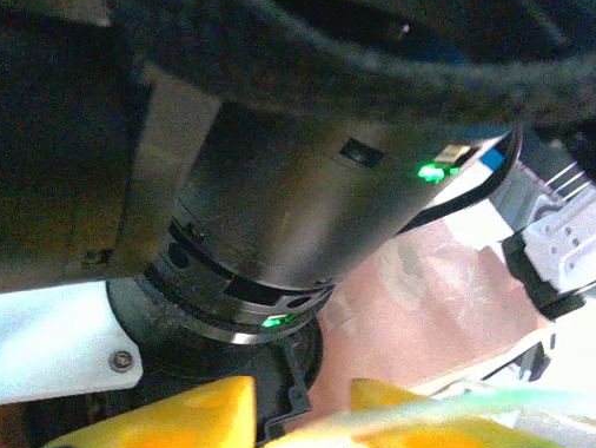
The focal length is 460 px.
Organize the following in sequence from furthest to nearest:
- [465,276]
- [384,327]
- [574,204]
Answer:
[574,204] → [384,327] → [465,276]

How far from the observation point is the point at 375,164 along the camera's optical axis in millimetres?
71

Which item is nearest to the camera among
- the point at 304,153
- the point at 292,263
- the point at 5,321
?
the point at 304,153

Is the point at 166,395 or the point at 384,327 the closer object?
the point at 166,395

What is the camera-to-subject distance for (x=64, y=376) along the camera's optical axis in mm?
116

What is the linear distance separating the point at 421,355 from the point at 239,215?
0.562 ft

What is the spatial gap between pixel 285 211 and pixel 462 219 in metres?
0.161

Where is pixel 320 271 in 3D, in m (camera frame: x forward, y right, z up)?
(0.095, 0.005, -0.010)

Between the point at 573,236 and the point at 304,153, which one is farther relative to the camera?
the point at 573,236

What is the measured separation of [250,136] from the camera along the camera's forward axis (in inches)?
2.85

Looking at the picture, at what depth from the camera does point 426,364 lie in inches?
8.71

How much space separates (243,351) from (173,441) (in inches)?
2.26

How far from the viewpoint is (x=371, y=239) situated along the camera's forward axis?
0.090 meters

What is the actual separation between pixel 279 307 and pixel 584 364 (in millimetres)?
602

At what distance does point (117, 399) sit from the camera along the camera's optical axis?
123 mm

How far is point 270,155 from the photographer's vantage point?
2.87 inches

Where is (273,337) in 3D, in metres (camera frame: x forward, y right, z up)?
(0.121, -0.006, -0.030)

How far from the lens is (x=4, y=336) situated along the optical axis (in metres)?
0.115

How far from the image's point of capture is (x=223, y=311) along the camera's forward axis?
0.108 meters

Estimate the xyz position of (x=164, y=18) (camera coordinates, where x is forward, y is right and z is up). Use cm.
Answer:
(4.4, -1.3, 2.0)

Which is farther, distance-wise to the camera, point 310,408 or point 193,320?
point 310,408

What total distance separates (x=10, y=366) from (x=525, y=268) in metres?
0.422

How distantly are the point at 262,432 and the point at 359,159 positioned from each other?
105 millimetres
